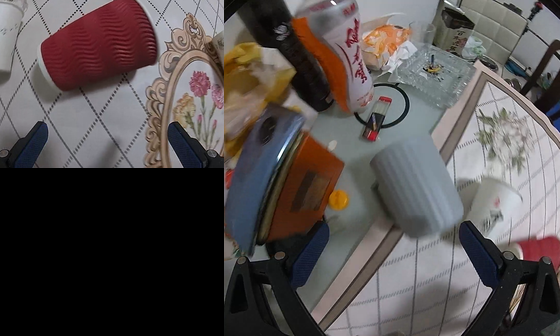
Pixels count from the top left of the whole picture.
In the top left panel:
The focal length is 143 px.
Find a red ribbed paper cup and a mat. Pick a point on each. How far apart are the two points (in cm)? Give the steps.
Red ribbed paper cup: at (97, 45), depth: about 11.8 cm
Mat: at (85, 133), depth: about 17.3 cm
Difference in the image plane: about 9.8 cm
Depth difference = 17.3 - 11.8 = 5.5 cm
Straight-line distance = sqrt(difference in the image plane^2 + depth difference^2) = sqrt(9.8^2 + 5.5^2) = 11.2 cm
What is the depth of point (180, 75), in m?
0.20
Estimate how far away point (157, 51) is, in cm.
12.6
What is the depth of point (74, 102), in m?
0.18
